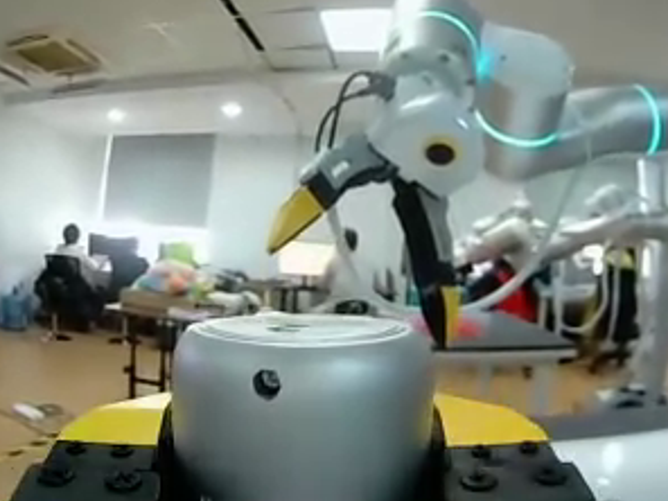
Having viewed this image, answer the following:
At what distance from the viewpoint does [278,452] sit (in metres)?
0.074

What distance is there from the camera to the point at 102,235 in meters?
5.036

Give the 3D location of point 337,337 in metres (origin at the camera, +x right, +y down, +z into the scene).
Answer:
(0.001, 0.015, 0.082)

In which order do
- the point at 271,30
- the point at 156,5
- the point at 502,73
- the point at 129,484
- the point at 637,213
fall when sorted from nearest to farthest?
the point at 129,484, the point at 502,73, the point at 637,213, the point at 156,5, the point at 271,30

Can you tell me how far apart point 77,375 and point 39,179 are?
2.778 m

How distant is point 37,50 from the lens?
3.213 m

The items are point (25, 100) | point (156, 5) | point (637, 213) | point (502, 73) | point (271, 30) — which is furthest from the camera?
point (25, 100)

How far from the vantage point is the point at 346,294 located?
3.985m

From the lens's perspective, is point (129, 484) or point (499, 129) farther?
point (499, 129)

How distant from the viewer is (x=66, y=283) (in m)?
4.371

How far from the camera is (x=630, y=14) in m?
2.503

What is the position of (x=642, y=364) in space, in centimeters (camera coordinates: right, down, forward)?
(147.7, 58.9, 191.5)

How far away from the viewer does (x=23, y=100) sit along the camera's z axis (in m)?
4.115

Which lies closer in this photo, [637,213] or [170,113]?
[637,213]

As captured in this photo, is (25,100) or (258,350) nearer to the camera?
(258,350)

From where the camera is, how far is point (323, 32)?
323.7cm

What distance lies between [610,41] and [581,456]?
3532 millimetres

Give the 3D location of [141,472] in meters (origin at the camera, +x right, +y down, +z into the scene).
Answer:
(-0.032, 0.039, 0.071)

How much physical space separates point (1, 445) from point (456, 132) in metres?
2.399

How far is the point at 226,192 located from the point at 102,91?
1.684 metres

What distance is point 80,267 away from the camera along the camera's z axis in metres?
4.744

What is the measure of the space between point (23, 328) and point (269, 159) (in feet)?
10.741

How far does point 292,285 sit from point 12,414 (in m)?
3.049
